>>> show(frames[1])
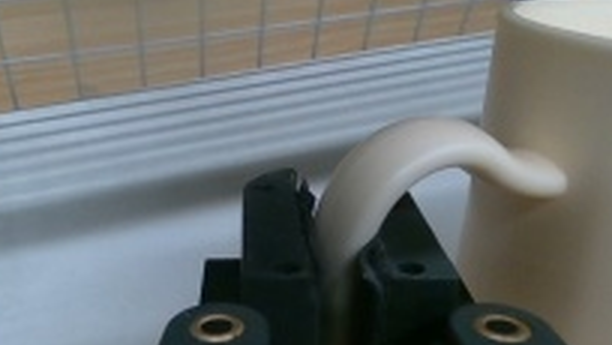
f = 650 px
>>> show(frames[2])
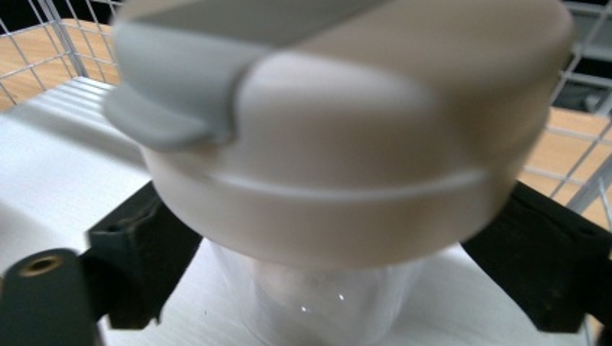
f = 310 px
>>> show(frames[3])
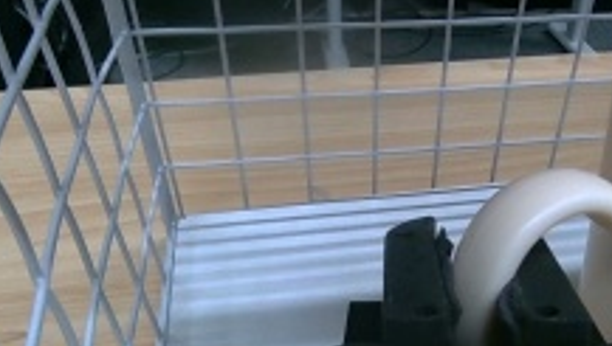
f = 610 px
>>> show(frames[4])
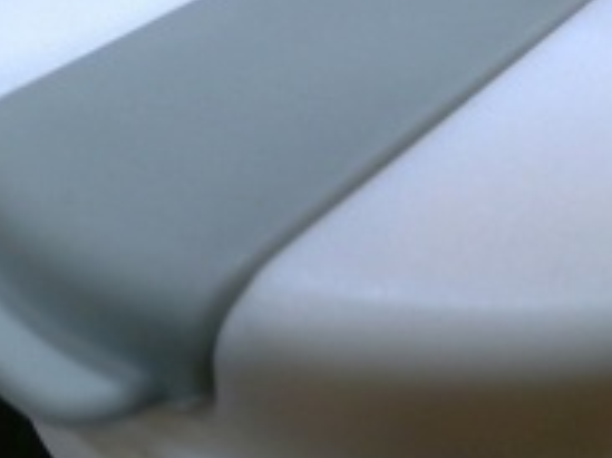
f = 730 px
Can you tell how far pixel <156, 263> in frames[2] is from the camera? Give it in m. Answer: about 0.070 m
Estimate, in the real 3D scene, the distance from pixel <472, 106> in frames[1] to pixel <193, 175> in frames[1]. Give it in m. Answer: about 0.121 m
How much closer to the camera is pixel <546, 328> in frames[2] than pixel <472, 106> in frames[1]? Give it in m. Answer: 0.210 m
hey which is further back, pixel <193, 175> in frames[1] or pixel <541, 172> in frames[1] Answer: pixel <193, 175> in frames[1]
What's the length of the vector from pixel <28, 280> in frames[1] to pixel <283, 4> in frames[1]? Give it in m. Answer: about 0.209 m
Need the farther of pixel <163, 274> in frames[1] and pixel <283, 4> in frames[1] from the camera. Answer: pixel <283, 4> in frames[1]
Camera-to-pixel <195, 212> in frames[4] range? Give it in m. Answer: about 0.048 m
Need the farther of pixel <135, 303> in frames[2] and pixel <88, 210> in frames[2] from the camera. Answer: pixel <88, 210> in frames[2]
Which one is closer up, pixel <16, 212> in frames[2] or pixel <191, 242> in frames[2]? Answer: pixel <191, 242> in frames[2]
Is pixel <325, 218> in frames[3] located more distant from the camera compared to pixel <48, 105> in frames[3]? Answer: no
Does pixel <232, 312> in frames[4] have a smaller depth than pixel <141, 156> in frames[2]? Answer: yes
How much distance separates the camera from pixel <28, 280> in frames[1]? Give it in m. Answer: about 0.192 m
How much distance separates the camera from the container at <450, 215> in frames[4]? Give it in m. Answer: about 0.047 m
